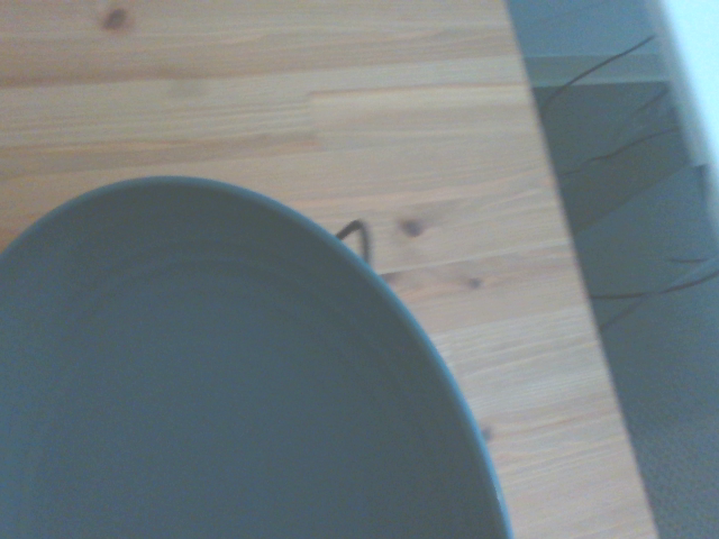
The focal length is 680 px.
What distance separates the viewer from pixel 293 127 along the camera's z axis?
1.503ft

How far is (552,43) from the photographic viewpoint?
1.454 meters

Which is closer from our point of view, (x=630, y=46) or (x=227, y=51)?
(x=227, y=51)

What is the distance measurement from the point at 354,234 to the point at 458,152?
112 mm

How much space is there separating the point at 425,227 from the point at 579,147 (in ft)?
4.042

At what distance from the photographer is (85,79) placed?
16.62 inches

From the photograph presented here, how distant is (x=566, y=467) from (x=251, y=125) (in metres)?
0.303

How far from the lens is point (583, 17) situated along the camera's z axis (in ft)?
4.588

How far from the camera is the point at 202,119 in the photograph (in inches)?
17.27

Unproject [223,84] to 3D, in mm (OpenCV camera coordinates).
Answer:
(-88, -128, 452)

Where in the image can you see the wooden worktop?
(371, 101)

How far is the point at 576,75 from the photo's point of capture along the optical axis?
1583mm

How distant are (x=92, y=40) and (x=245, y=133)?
4.30 inches

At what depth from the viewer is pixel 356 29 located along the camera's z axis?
506 millimetres

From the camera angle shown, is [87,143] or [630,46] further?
[630,46]

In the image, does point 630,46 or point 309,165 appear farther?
point 630,46

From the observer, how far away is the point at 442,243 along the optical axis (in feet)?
1.525

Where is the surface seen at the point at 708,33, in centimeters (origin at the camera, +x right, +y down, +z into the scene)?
(31.7, -22.1, 61.6)
